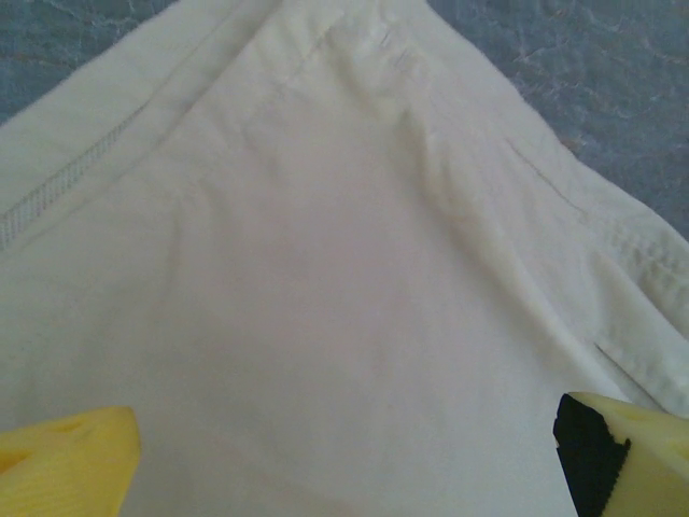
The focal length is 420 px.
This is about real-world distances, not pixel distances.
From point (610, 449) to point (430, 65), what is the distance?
19.0 cm

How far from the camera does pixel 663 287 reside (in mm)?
251

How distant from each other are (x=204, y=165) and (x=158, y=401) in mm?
85

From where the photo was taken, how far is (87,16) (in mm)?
149

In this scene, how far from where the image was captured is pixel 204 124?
16.0 cm

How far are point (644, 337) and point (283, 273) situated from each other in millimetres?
210

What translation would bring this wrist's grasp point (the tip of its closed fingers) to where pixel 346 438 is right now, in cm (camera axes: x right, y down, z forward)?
(0.1, 3.5, 7.1)

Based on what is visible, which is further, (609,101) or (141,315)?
(609,101)

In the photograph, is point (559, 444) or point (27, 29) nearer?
point (559, 444)

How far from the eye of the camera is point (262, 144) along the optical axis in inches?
6.63

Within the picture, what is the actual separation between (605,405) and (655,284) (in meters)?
0.217

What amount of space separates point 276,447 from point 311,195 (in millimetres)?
97

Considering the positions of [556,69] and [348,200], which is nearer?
[348,200]

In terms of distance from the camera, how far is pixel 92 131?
0.472 ft

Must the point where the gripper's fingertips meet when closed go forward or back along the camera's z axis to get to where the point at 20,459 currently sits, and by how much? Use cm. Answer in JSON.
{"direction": "back", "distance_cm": 2.4}

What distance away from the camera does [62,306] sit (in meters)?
0.133

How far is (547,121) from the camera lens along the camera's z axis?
0.793ft

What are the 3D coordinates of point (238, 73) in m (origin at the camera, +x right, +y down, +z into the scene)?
(-0.040, -0.074, 0.169)

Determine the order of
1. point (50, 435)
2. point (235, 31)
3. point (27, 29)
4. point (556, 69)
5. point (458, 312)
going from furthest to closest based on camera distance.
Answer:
1. point (556, 69)
2. point (458, 312)
3. point (235, 31)
4. point (27, 29)
5. point (50, 435)

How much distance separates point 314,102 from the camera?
0.594 feet

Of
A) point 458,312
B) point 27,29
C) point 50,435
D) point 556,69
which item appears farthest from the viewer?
point 556,69

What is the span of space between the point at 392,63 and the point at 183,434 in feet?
0.596

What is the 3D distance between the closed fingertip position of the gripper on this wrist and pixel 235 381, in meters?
0.069

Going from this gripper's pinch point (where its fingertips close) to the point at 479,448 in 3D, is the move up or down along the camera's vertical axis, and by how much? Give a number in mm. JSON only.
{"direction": "down", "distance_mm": 50}

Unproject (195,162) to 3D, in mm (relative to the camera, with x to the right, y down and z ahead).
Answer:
(-53, -36, 157)

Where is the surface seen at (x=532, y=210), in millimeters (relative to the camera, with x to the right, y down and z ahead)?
(102, -26, 223)

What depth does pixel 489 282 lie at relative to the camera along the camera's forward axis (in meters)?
0.203
